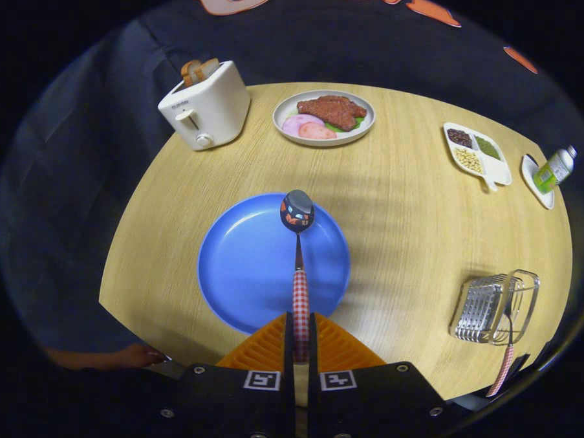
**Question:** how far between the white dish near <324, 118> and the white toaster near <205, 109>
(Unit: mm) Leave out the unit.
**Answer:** 219

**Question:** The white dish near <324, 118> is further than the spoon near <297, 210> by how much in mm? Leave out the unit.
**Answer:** 159

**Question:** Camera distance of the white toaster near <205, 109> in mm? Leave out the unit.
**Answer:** 301

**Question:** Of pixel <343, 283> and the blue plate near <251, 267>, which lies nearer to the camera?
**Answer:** pixel <343, 283>

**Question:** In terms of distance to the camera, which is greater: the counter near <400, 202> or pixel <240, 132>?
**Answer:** pixel <240, 132>

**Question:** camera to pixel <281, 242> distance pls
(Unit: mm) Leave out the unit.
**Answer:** 277

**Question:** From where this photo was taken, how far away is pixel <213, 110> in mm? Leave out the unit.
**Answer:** 309

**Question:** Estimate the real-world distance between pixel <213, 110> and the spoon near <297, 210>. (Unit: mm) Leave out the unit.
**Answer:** 277

